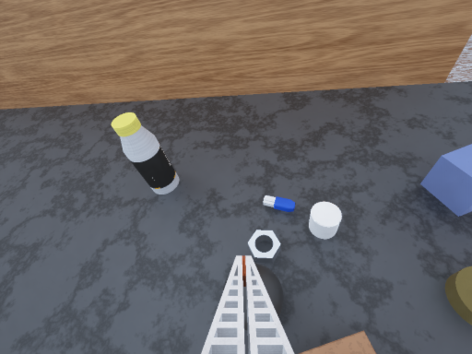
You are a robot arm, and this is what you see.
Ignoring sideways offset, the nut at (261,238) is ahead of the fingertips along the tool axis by 10.3 cm.
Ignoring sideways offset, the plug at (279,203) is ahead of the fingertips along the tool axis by 13.8 cm.
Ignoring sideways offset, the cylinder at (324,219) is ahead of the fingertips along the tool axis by 9.2 cm.
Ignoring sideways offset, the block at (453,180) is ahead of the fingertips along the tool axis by 11.0 cm.
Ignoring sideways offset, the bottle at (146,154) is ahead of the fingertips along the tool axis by 15.9 cm.
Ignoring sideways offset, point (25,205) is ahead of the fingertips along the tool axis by 22.1 cm.
